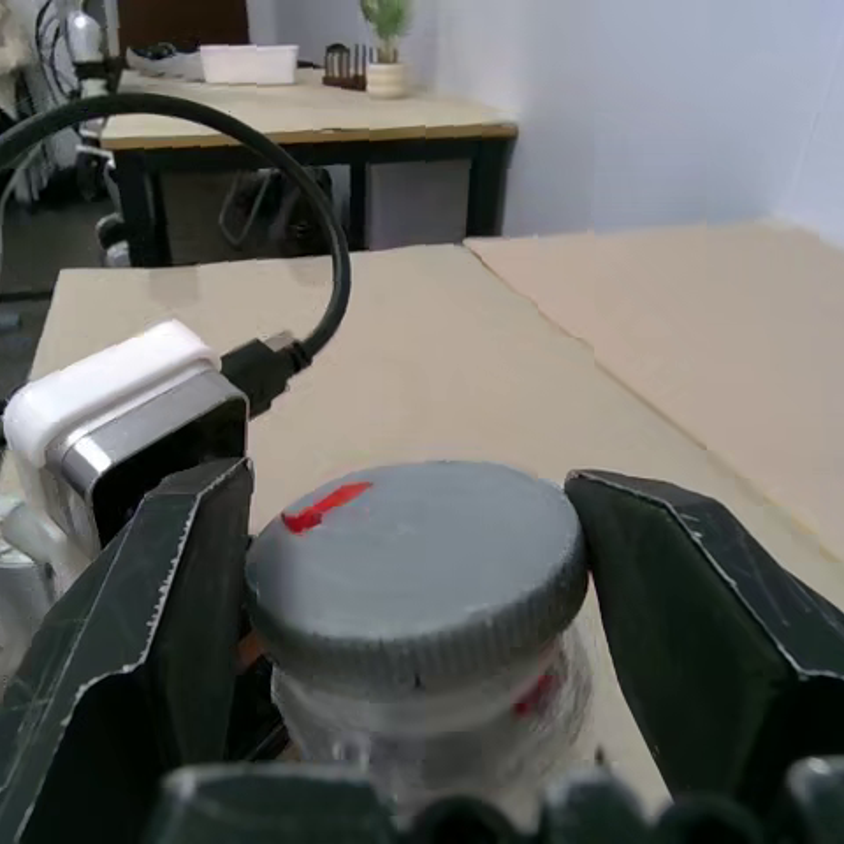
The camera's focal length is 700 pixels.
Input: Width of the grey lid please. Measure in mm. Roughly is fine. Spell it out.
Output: forty-four millimetres
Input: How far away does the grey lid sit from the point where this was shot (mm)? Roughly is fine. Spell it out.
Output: eighty-five millimetres
